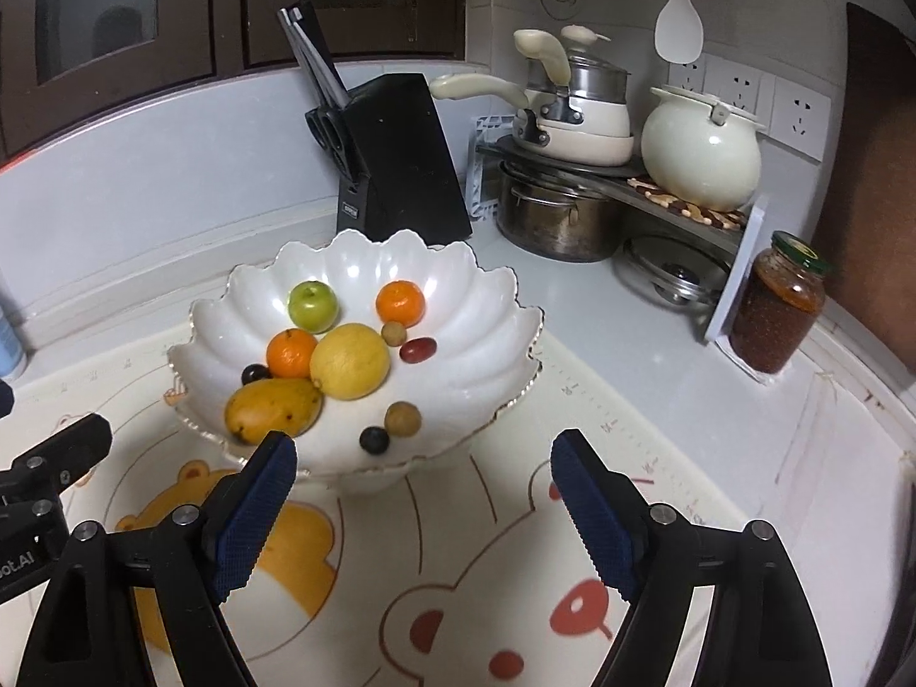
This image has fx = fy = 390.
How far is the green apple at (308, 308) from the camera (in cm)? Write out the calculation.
Physical size ~ 4.6 cm
Edge pixels: (289, 315), (336, 299)
Size in pixels = sqrt((336 - 289)**2 + (315 - 299)**2) = 50 px
Depth = focal length * physical size / size in pixels = 390 * 4.6 / 50 = 35.9 cm
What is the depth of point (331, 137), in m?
0.38
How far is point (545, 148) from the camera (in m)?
0.43
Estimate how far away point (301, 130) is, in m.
0.44
